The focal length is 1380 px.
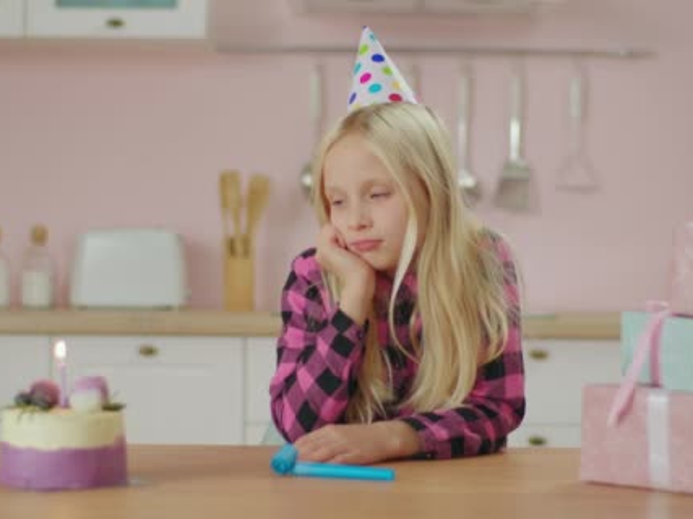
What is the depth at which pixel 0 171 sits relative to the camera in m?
3.41

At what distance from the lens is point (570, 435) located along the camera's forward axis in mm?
2836

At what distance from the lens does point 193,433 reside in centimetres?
291

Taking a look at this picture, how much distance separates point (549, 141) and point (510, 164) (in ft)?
0.38

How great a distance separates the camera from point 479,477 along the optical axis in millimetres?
1239

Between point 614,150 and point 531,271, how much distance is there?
0.35 meters

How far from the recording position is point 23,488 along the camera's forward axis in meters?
1.15

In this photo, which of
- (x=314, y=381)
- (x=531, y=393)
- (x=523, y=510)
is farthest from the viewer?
(x=531, y=393)

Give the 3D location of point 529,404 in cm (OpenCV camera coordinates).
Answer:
(38, 30, 283)

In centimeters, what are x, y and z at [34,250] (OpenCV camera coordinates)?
(-74, -2, 331)

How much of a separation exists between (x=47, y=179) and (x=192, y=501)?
7.92 ft

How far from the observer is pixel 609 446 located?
46.0 inches

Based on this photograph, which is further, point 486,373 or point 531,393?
point 531,393

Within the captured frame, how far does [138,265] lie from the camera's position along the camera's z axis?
3.15 m

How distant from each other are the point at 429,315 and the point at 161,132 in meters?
1.90

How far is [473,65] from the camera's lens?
3315mm

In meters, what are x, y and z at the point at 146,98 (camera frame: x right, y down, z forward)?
(-0.48, -0.39, 3.38)

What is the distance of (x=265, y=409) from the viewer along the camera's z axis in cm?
288

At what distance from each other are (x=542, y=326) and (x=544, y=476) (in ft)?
5.17

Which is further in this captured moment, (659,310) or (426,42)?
(426,42)

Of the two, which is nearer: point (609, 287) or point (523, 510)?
point (523, 510)

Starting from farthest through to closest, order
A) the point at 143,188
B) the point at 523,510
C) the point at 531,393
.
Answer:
1. the point at 143,188
2. the point at 531,393
3. the point at 523,510

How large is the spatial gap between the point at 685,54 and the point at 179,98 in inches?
48.3
